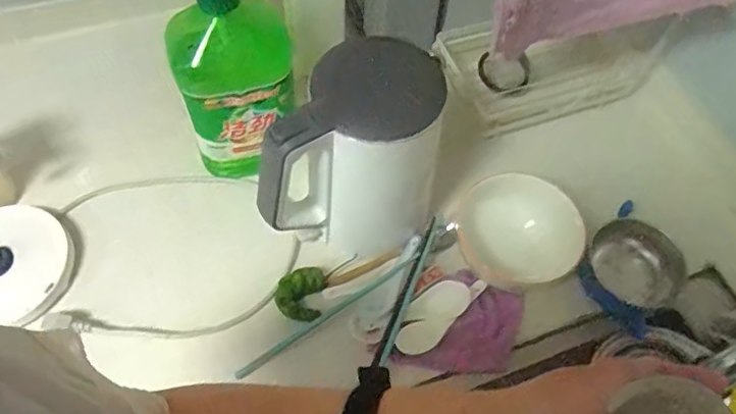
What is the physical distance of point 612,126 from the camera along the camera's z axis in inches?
32.76

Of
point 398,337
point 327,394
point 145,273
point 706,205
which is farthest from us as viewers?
point 706,205

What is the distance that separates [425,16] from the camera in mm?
792

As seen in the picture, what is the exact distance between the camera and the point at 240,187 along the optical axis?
74.7cm

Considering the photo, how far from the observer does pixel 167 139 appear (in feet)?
2.518

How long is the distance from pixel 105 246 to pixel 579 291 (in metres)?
0.569

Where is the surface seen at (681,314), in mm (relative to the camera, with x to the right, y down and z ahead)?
(343, 118, 631)

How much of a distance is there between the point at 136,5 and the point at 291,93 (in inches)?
16.91

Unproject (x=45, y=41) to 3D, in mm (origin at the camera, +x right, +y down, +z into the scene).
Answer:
(-491, -252, 878)

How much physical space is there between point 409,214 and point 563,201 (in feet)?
0.587

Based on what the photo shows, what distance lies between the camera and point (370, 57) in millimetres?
523

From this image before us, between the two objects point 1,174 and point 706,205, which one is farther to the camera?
point 706,205

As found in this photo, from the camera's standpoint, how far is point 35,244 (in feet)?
2.221

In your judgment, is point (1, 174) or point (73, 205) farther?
point (73, 205)

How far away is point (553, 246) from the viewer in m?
0.649

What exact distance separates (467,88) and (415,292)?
0.358m

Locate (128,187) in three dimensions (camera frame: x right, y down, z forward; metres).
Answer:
(-0.307, -0.026, 0.742)

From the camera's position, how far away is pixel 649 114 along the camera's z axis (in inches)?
32.63

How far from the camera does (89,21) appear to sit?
35.32 inches

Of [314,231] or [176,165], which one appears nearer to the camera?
[314,231]

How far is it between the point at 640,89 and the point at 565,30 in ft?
0.841

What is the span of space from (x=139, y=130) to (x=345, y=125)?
1.266 ft

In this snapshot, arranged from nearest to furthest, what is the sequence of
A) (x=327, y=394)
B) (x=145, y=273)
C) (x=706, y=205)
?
(x=327, y=394)
(x=145, y=273)
(x=706, y=205)
